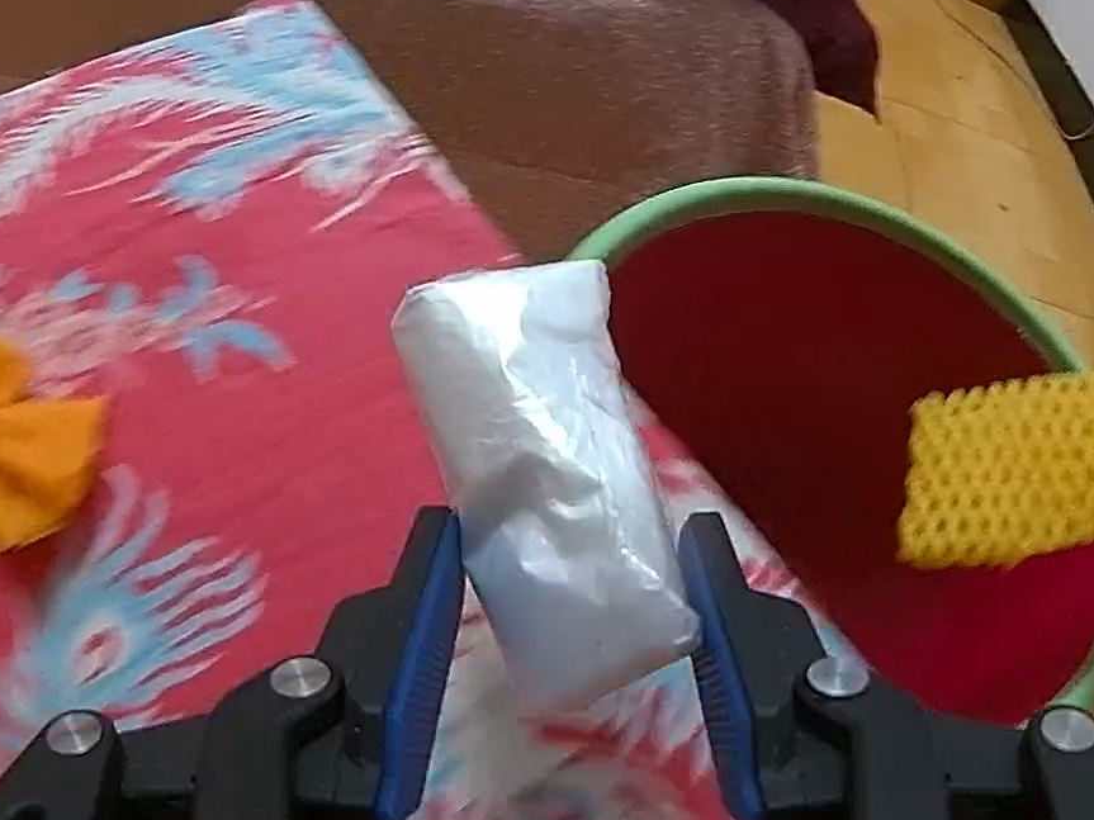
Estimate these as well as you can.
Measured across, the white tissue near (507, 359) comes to 1 in.
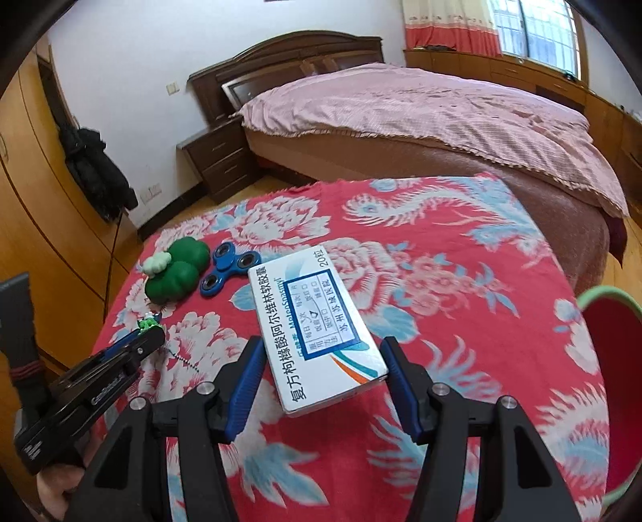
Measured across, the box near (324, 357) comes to 2 in.
